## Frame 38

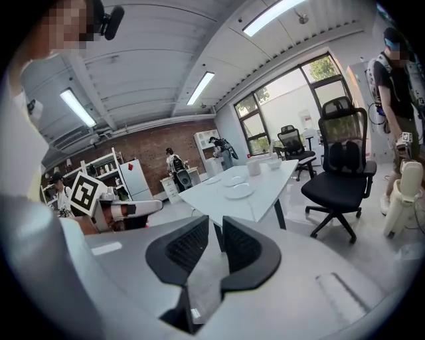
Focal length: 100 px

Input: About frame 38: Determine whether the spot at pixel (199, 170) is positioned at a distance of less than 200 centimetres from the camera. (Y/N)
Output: N
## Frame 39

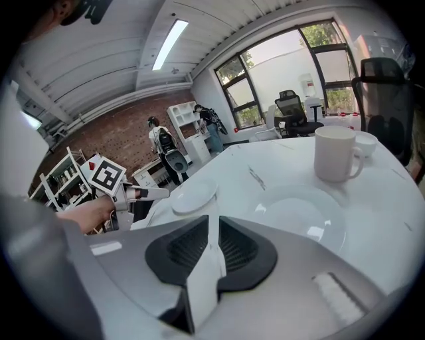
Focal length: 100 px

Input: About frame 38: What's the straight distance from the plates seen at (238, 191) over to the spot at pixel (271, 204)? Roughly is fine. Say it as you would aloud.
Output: Twenty centimetres
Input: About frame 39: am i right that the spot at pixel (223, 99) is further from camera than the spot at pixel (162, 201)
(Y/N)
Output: Y
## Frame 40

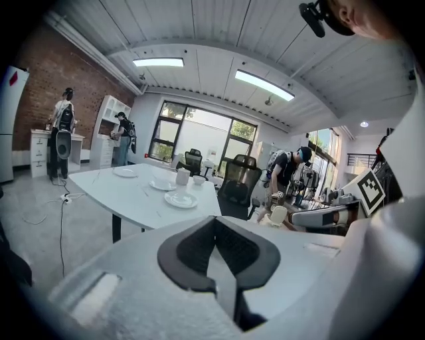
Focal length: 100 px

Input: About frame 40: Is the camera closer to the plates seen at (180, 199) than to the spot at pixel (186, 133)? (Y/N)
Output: Y
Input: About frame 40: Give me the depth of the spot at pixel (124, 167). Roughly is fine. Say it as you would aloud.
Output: Fifty-eight centimetres
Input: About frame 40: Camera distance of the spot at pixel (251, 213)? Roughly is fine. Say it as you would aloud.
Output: One hundred seven centimetres
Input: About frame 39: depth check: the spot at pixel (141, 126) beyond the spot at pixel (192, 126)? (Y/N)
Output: N
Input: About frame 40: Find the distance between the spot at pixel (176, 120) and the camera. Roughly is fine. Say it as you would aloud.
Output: Three hundred twenty-four centimetres
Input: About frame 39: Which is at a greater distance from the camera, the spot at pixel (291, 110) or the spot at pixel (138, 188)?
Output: The spot at pixel (291, 110)
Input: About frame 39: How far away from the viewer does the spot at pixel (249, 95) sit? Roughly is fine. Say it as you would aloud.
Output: Two hundred forty centimetres
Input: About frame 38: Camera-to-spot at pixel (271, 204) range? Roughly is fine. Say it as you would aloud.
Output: Thirty centimetres
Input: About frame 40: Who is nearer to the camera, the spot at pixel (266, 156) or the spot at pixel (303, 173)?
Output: The spot at pixel (266, 156)
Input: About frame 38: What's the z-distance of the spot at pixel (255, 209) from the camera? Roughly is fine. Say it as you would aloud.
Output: Thirty-one centimetres
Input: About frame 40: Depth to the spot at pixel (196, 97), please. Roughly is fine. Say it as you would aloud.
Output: Two hundred eighty-three centimetres
